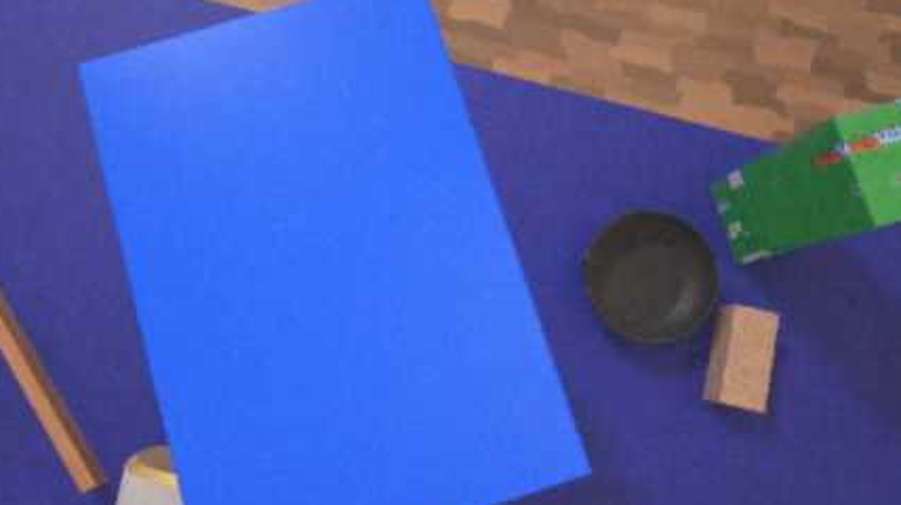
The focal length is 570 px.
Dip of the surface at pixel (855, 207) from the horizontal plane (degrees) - 89°
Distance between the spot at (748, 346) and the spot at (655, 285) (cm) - 6.6 centimeters
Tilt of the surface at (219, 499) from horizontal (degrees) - 0°
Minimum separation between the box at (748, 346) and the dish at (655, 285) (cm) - 1.3 centimeters
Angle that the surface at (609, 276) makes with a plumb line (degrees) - 90°
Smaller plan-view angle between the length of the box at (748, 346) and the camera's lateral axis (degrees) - 77°
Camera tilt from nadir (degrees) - 10°
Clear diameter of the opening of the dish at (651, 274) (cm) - 8.4 centimeters
